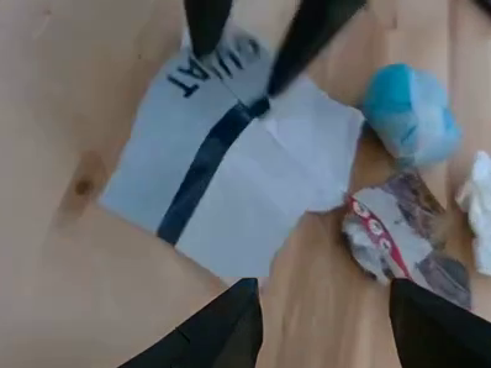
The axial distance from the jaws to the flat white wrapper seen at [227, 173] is forty-seven millimetres.
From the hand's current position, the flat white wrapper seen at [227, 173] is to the left.
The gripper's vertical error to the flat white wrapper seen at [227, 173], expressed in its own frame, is twenty-four millimetres up.
